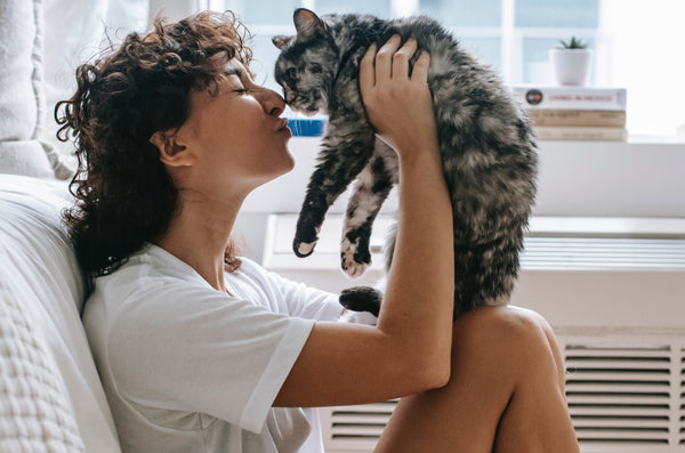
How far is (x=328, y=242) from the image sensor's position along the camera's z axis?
1.90 m

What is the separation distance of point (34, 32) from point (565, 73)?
1.54 metres

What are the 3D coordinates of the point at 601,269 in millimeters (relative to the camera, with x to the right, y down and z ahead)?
(655, 110, 1718)

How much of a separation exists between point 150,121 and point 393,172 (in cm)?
45

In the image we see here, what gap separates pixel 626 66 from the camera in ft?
7.86

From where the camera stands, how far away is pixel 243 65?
123 centimetres

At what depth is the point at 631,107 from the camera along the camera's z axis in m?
2.41

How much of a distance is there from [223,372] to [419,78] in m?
0.56

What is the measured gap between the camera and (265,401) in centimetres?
87

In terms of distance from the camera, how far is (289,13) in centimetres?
238

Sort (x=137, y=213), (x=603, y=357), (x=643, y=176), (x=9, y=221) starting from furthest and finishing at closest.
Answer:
(x=643, y=176)
(x=603, y=357)
(x=137, y=213)
(x=9, y=221)

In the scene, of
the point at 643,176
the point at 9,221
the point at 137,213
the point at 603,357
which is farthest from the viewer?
the point at 643,176

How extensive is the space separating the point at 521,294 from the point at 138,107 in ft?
3.54

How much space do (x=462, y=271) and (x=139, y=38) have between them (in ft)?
2.20

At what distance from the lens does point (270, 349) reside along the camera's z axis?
34.9 inches

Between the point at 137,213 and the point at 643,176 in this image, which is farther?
the point at 643,176

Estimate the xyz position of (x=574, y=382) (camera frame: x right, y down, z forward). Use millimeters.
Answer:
(598, 403, 1745)

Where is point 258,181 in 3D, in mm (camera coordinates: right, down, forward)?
(-139, -74, 1120)

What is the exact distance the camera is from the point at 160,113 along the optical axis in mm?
1052

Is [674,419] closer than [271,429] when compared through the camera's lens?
No

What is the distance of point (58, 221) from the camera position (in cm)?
108

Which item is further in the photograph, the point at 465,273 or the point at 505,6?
the point at 505,6

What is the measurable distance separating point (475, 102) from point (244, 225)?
3.92 ft
